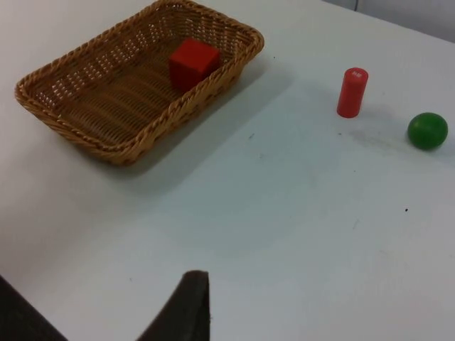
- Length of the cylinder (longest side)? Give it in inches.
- About 2.6 in, I think.
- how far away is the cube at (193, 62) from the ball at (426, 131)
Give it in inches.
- Best guess: 11.7 in.
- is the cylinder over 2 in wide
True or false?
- False
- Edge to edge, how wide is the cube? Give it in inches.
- 2.8 in, roughly.
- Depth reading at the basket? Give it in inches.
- It's roughly 22.9 in from the lens.
